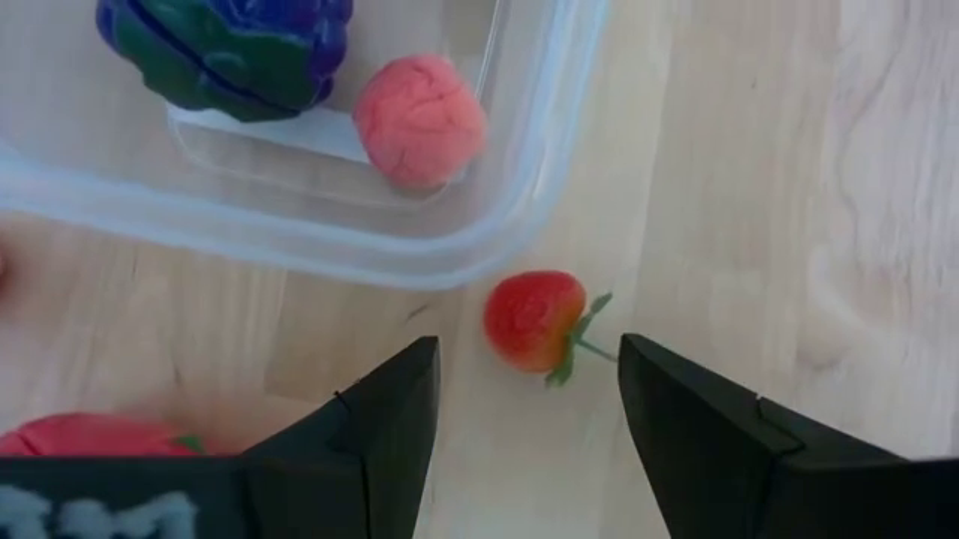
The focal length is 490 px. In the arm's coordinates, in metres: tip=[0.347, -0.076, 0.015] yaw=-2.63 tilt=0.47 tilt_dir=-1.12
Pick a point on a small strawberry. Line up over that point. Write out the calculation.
Small strawberry: pixel (535, 321)
Going straight down, the gripper lands at: (522, 352)
Error right in the picture ≈ 0.003 m
Error up in the picture ≈ 0.007 m
Picture right, in the arm's axes = (cos(yaw), sin(yaw)) = (cos(-2.63), sin(-2.63)) = (-0.872, -0.490)
Picture up, in the arm's axes = (-sin(yaw), cos(yaw)) = (0.490, -0.872)
Move = error right × picture right + error up × picture up = 0.003 × (-0.872, -0.490) + 0.007 × (0.490, -0.872) = (0.001, -0.008) m
Target = tip + move = (0.347, -0.076) + (0.001, -0.008) = (0.348, -0.084) m
Distance to move = √(0.001² + (-0.008)²) = 0.008 m
Lined up already (within 0.02 m)? 0.008 < 0.02, so yes
